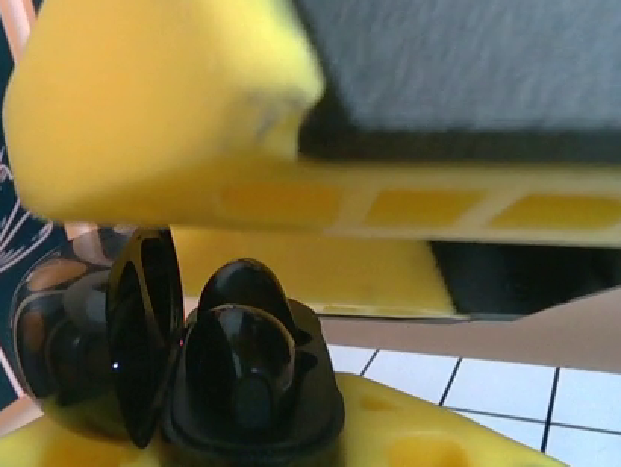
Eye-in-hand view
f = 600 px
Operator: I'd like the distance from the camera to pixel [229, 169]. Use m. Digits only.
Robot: 0.039
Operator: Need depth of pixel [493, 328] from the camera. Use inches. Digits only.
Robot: 30.1
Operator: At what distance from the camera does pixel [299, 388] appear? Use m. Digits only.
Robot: 0.073
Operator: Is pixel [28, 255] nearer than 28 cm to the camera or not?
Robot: No
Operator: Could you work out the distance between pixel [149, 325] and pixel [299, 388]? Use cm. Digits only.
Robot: 2.0
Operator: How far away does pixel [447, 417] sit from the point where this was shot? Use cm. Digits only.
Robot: 8.0
